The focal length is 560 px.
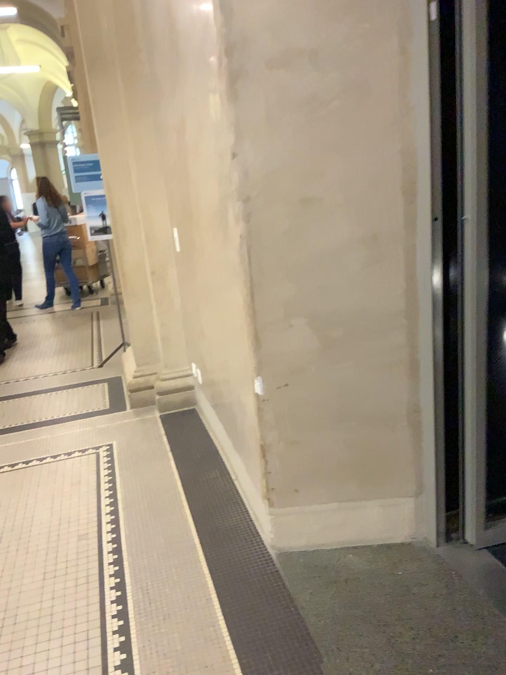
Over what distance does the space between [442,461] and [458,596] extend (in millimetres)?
479

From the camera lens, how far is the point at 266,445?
2195 millimetres

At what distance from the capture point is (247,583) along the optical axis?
83.7 inches

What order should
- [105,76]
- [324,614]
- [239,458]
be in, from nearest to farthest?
[324,614], [239,458], [105,76]

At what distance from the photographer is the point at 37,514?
2758 mm

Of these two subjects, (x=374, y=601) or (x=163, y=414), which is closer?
(x=374, y=601)

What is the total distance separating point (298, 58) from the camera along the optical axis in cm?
182

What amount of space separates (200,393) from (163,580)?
1464mm

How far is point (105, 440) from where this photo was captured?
352 centimetres

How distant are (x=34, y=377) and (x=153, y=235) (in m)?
2.08

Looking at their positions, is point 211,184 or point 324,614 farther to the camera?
point 211,184

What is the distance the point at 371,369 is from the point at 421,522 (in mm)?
698

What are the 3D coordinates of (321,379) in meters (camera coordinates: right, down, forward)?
(0.25, 0.17, 2.12)

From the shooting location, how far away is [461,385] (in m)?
2.05

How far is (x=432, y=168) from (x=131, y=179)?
2.27 metres

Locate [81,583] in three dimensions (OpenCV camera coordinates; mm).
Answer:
(-683, 979, 2225)

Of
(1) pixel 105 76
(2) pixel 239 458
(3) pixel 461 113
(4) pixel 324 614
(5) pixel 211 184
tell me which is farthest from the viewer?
(1) pixel 105 76

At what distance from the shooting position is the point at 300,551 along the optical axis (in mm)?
2287

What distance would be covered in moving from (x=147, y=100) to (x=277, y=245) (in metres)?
1.99

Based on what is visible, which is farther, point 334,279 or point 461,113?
point 334,279

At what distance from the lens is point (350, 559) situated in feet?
7.25

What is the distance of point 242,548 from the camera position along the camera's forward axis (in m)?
2.32

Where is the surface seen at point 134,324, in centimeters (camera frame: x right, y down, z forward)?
(-85, -8, 397)
